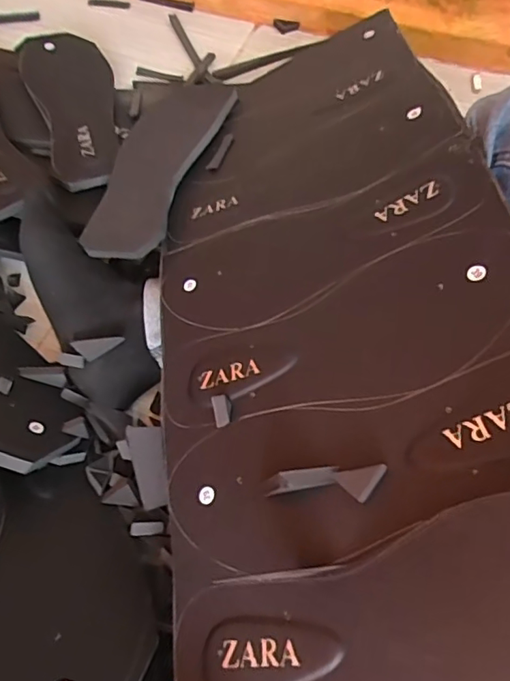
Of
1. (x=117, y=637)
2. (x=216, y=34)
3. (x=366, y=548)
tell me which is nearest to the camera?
(x=366, y=548)

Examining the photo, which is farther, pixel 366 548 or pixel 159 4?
pixel 159 4

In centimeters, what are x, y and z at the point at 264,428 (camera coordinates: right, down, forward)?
(0.6, 5.7, 34.5)

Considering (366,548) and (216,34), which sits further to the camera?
(216,34)

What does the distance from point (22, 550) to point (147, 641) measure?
0.324 ft

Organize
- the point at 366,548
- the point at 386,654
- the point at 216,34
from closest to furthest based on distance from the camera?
the point at 386,654 < the point at 366,548 < the point at 216,34

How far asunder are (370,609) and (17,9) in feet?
2.853

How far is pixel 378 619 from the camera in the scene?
0.264 metres

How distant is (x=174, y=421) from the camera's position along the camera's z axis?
0.378 metres

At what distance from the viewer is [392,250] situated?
363 mm

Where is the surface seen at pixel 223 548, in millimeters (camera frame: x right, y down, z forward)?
(-19, 124, 322)

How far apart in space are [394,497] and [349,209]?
0.703 ft

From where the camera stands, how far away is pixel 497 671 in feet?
0.748

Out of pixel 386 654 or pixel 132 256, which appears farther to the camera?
pixel 132 256

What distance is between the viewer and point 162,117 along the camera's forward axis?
599 millimetres

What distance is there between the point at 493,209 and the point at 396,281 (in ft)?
0.242

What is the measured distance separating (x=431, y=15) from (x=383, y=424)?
1.967ft

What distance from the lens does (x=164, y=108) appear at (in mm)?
606

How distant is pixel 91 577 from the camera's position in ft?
1.137

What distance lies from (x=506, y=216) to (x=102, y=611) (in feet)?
1.139

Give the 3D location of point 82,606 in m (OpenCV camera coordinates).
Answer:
(-0.105, 0.162, 0.329)

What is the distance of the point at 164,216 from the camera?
1.588 feet

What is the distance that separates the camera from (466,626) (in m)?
0.241
